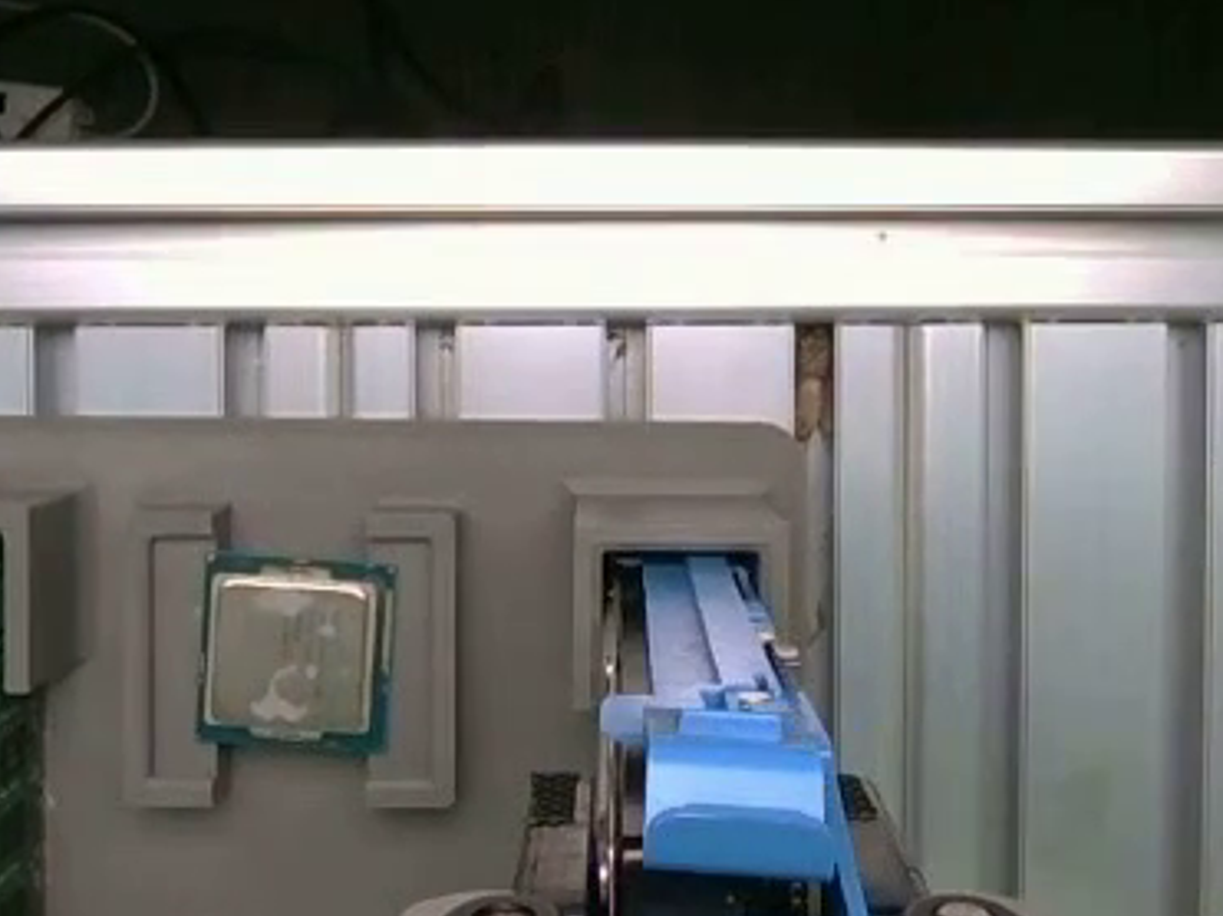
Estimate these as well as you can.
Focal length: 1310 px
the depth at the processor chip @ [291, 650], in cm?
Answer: 25.2 cm
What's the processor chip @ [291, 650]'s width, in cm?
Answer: 3.6 cm
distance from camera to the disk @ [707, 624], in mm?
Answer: 184 mm
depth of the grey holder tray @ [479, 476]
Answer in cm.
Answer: 26.4 cm
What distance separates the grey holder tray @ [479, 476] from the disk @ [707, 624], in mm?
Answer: 91 mm
